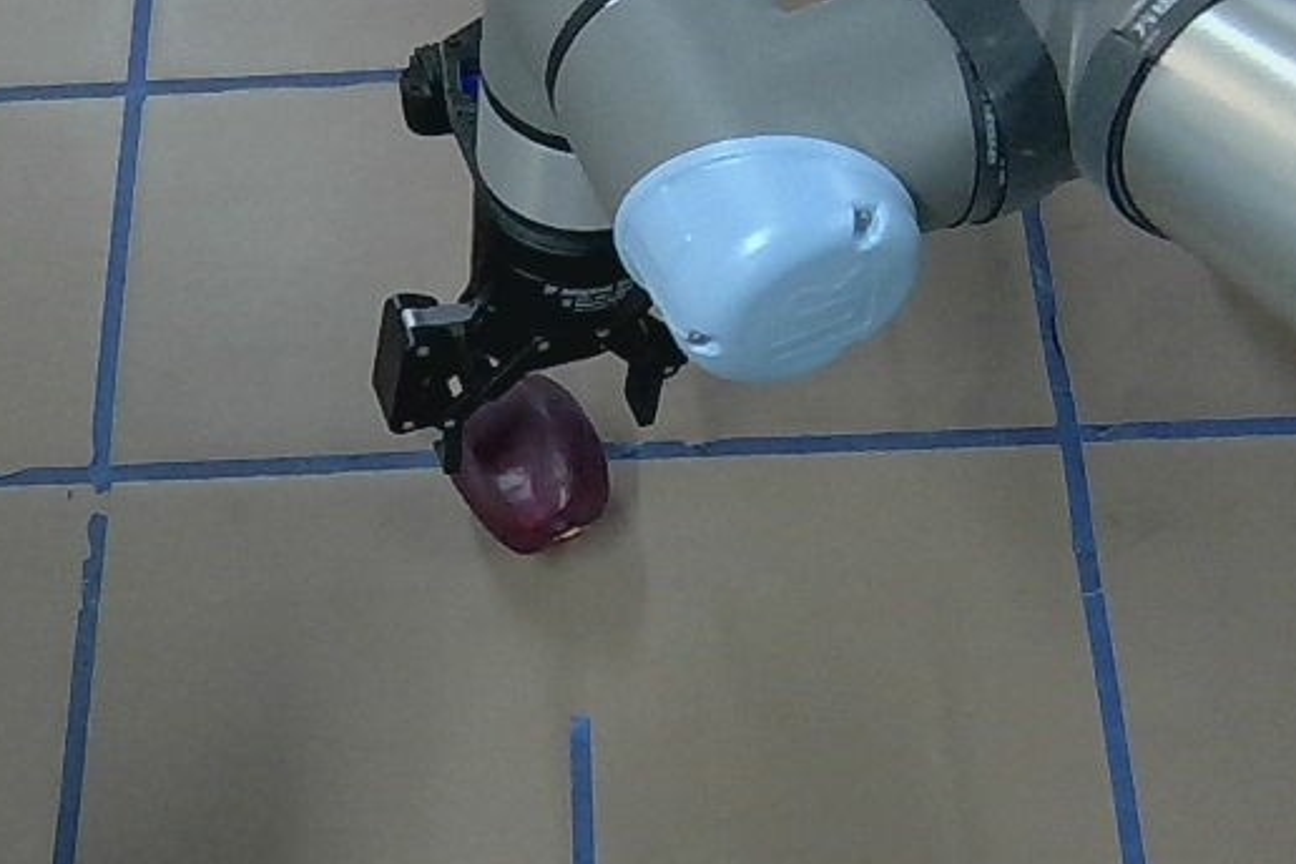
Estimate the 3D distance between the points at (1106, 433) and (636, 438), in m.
0.233
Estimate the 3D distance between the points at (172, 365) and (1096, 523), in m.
0.474
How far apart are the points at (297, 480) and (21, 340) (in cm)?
17.9
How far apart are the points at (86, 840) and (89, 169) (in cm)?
37.7
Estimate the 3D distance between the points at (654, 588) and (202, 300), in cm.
29.2
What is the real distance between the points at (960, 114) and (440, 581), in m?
0.435
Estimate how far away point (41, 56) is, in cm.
100.2
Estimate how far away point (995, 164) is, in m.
0.498
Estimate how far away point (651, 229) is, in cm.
48.9
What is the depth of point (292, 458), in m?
0.892
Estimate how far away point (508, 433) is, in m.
0.812
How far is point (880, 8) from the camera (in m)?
0.496
